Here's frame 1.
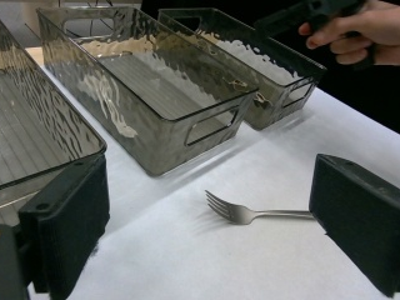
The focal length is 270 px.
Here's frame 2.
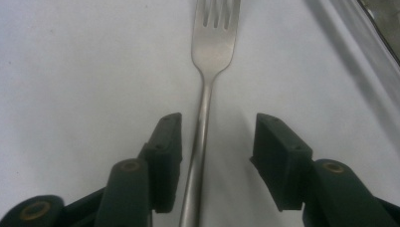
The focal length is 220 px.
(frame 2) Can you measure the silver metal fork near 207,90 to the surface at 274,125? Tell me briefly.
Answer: Estimated: 0.047 meters.
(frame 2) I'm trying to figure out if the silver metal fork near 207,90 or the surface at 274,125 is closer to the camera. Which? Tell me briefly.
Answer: Going with the surface at 274,125.
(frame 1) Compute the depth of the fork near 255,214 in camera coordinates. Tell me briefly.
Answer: It's roughly 0.280 meters from the lens.
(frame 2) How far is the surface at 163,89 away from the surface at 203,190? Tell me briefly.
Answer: The distance is about 0.060 meters.
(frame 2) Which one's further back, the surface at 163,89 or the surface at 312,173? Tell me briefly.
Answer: The surface at 163,89, I'd say.
